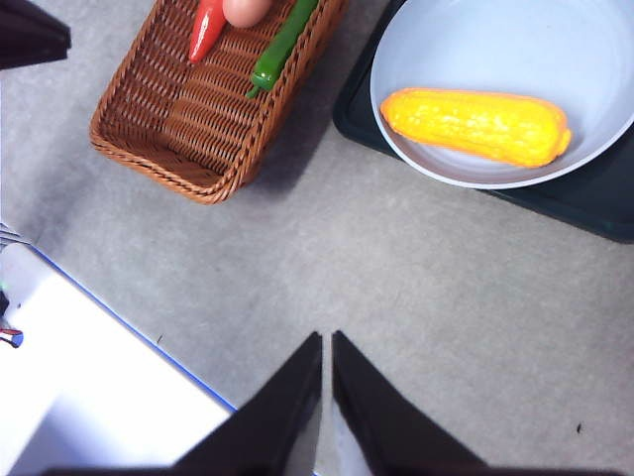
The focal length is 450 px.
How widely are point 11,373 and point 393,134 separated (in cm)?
47.1

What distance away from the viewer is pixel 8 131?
1.947ft

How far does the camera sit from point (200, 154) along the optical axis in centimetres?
44.4

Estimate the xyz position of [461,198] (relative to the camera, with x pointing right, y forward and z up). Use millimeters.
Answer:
(106, 349, 30)

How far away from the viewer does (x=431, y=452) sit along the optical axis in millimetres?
67

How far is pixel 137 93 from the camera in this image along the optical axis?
0.455 m

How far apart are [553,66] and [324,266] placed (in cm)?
23.4

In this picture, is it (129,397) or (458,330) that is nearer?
(458,330)

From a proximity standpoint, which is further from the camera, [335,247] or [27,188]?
[27,188]

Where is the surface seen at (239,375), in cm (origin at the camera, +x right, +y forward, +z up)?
(-7.3, 38.3, -11.9)

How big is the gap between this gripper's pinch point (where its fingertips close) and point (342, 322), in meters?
0.241

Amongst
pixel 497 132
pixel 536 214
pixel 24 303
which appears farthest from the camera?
pixel 24 303

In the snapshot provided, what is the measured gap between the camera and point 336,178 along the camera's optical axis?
1.293ft

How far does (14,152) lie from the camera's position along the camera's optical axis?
577 millimetres

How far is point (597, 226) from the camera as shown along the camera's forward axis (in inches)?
11.92

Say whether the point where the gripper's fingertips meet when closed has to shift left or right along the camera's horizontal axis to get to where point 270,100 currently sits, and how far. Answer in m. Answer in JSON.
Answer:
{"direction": "left", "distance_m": 0.045}

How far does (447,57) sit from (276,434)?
0.368m

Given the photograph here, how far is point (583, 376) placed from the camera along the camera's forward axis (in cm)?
29.2

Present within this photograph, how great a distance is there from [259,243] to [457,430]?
0.221 meters

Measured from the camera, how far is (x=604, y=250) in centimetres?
30.5

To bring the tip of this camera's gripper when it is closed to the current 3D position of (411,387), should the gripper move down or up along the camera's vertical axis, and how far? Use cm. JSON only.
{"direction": "down", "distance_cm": 8.1}

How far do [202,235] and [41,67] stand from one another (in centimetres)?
38.4

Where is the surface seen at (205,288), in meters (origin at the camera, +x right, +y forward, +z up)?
(-0.112, 0.418, -0.048)

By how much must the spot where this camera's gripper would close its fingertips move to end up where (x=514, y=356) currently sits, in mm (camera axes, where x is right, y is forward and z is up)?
(130, 186, -53)

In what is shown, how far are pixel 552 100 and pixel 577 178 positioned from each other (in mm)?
62

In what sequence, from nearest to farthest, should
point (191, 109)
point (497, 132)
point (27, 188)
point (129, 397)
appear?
point (497, 132), point (129, 397), point (191, 109), point (27, 188)

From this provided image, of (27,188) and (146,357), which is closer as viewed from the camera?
(146,357)
